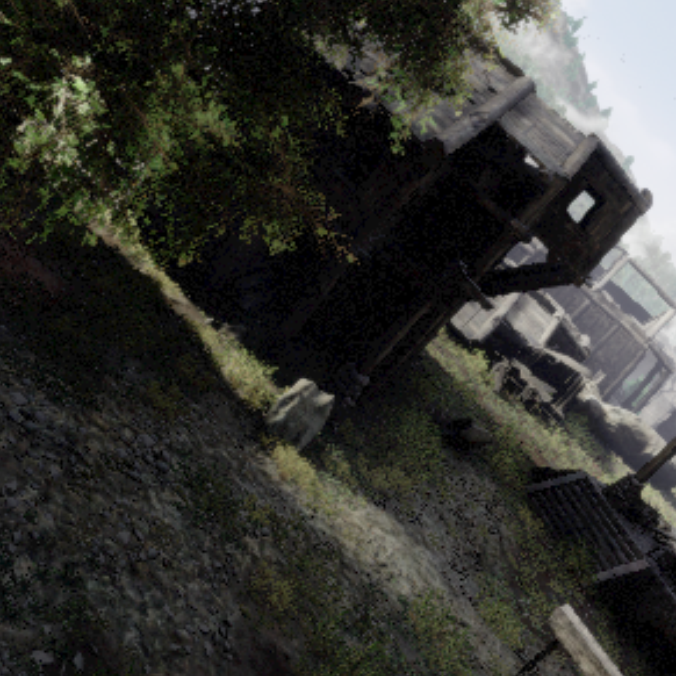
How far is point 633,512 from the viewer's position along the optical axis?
26.7 meters

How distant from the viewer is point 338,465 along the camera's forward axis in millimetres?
16677

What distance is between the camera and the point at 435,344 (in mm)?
32129

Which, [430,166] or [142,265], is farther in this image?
[142,265]

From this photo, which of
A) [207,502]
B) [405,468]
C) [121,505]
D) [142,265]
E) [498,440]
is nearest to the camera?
[121,505]

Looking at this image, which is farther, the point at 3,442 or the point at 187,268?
the point at 187,268

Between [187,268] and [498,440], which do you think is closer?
[187,268]

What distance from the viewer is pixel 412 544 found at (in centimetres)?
1672

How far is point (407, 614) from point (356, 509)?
9.02 ft

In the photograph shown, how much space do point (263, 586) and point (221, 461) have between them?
2.57 meters

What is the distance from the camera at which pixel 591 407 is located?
4225 centimetres

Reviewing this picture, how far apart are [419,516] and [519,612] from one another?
3315 millimetres

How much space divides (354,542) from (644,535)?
50.5 ft

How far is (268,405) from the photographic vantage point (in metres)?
16.8

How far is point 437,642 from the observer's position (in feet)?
45.2

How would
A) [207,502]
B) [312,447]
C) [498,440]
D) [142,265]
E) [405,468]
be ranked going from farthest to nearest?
[498,440] → [405,468] → [142,265] → [312,447] → [207,502]

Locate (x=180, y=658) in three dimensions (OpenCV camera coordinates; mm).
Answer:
(-1847, 3729, 9451)

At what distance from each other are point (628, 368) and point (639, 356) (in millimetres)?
1074

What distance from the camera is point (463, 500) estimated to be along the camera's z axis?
21.4 m

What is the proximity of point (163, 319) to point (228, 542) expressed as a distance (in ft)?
19.6

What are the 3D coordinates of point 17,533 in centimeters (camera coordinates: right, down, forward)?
(-363, 215, 895)

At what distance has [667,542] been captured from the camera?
1061 inches

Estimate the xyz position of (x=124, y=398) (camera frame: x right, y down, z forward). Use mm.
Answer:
(-3561, 932, 12861)
